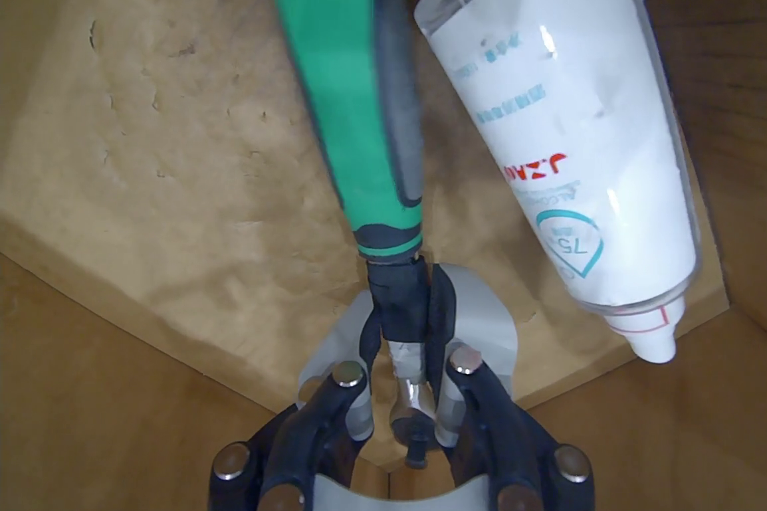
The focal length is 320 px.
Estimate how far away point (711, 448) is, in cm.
11.8
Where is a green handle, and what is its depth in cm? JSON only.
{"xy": [347, 27], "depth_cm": 6.1}
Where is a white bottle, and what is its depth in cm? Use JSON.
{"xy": [536, 25], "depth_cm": 5.5}
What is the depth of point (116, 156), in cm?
9.8
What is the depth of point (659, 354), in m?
0.108
